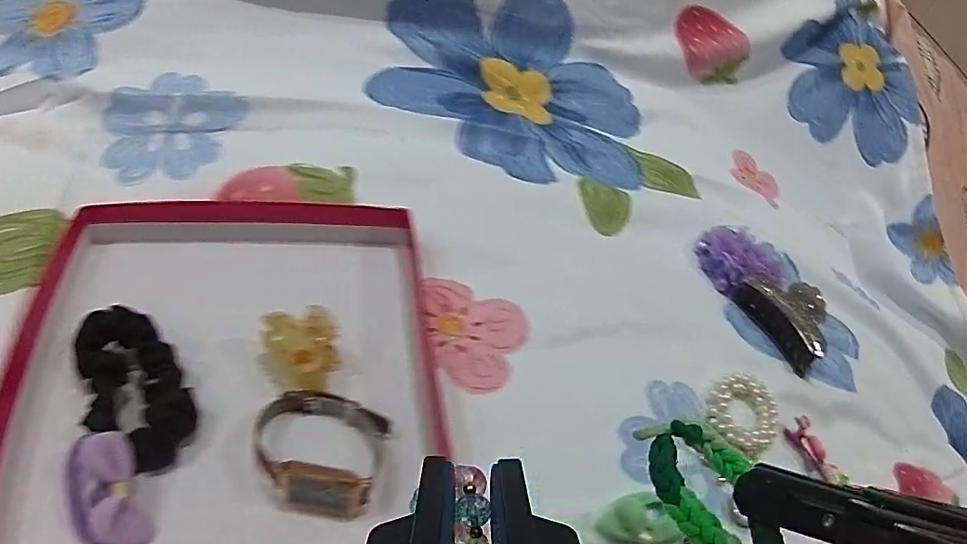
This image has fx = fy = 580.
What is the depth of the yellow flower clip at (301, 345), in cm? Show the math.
True size: about 3.6 cm
Endpoints: (301, 316), (301, 390)
Size in pixels = 390 - 316 = 74 px
Depth = focal length * true size / size in pixels = 580 * 3.6 / 74 = 28.2 cm
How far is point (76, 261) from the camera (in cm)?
28.1
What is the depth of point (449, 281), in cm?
34.9
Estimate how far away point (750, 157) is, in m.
0.621
